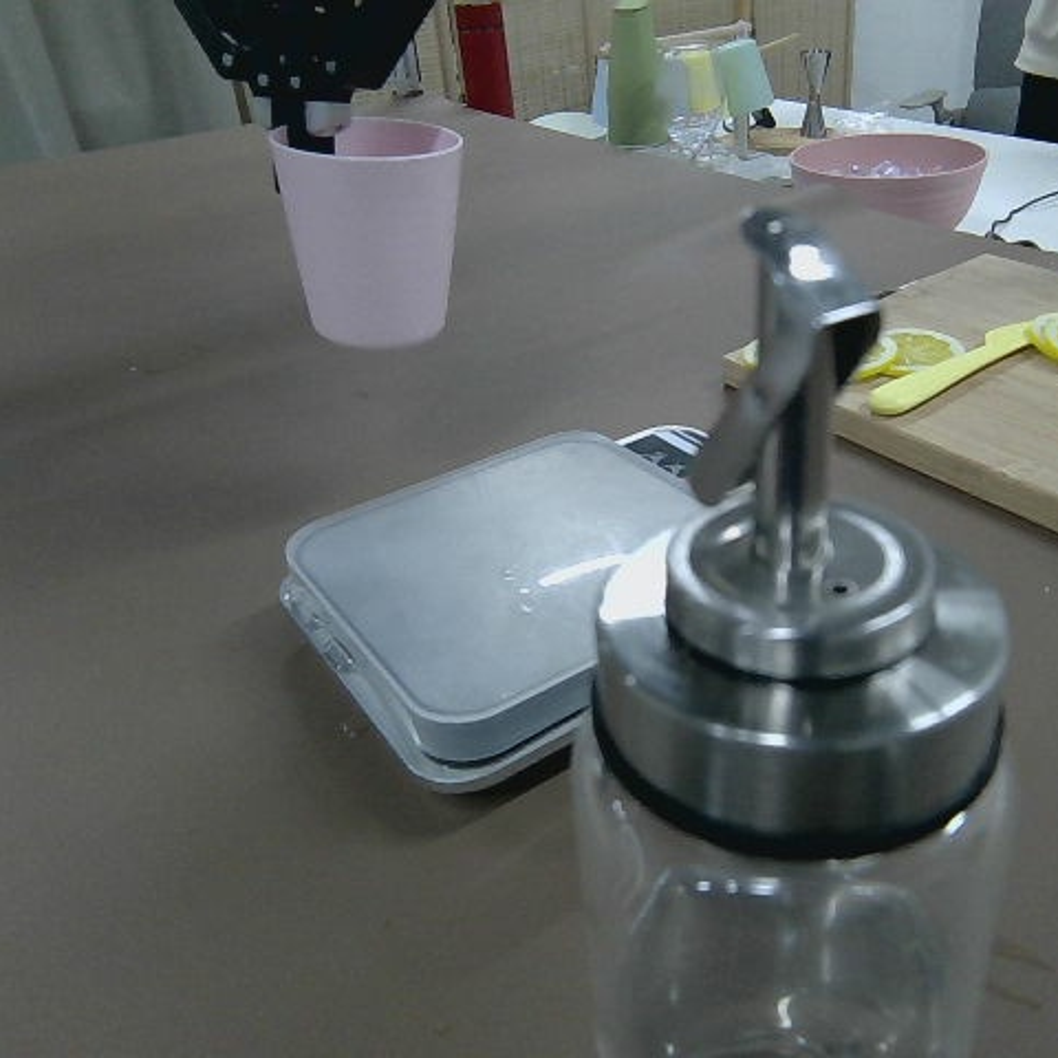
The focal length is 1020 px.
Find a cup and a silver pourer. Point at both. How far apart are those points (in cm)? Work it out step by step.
Cup: pixel (371, 208), depth: about 42.8 cm
Silver pourer: pixel (801, 662), depth: about 11.5 cm
Offset across the image: about 19.7 cm
Depth offset = 42.8 - 11.5 = 31.3 cm
Straight-line distance = sqrt(offset across the image^2 + depth offset^2) = sqrt(19.7^2 + 31.3^2) = 37.0 cm
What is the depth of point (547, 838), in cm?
30.7
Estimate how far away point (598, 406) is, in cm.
56.0
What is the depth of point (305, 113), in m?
0.442
